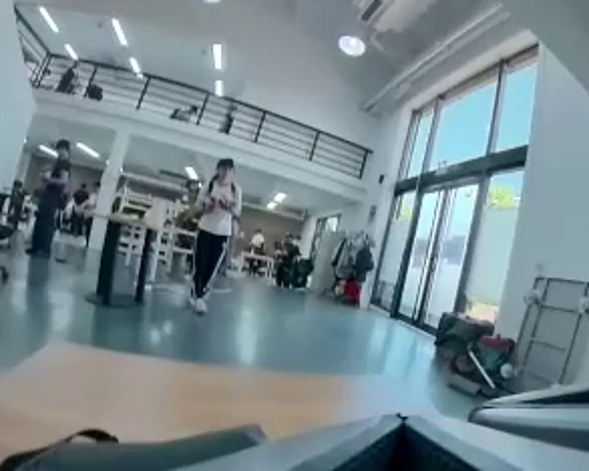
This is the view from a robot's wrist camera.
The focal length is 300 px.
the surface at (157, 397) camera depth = 58.9 cm
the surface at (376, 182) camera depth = 572.8 cm
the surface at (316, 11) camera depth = 449.4 cm
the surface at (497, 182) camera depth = 317.0 cm
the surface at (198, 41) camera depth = 507.0 cm
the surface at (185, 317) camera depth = 279.0 cm
